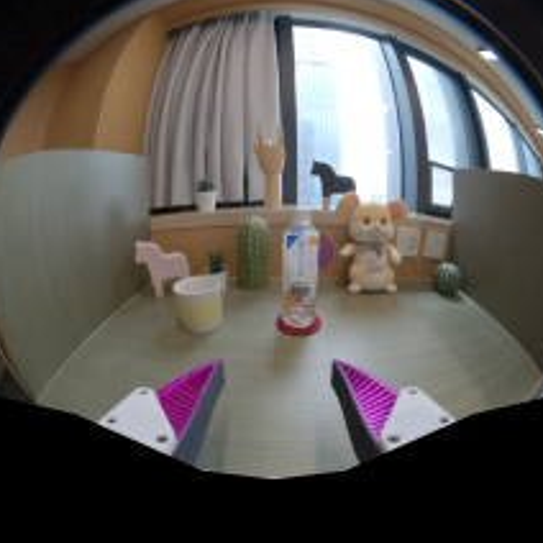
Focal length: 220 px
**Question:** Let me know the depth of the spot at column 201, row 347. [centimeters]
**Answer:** 36.4 cm.

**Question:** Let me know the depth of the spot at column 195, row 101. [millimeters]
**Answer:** 726 mm.

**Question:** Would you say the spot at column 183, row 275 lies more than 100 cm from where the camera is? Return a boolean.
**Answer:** False

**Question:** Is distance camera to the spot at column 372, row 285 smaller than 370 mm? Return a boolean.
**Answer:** False

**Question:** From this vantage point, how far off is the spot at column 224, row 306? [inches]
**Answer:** 20.1 in.

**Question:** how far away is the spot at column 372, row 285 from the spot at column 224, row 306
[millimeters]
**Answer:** 375 mm.

